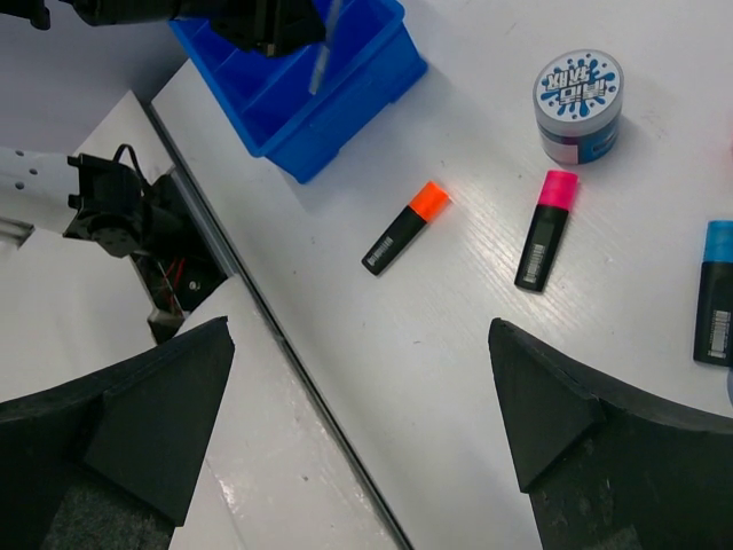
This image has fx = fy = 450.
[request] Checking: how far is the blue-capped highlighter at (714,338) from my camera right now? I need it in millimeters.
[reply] 314 millimeters from the camera.
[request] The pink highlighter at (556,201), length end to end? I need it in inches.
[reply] Around 4 inches, longest side.
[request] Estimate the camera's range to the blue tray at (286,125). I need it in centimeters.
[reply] The depth is 43 centimeters.
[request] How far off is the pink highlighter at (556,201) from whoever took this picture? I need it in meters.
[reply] Approximately 0.38 meters.
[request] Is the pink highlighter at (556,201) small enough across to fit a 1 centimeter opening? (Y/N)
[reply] N.
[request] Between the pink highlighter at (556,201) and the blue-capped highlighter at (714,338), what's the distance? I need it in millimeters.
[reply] Best guess: 152 millimeters.
